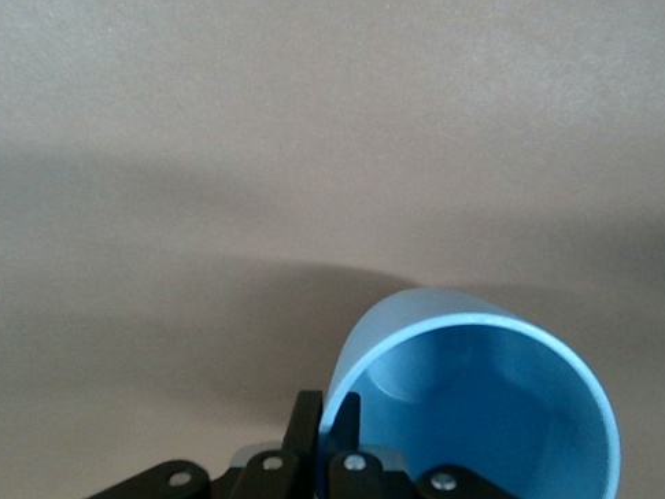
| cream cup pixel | No cream cup in view. |
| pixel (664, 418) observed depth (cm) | 24.3 |
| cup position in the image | (494, 417) |
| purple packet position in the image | Not visible. |
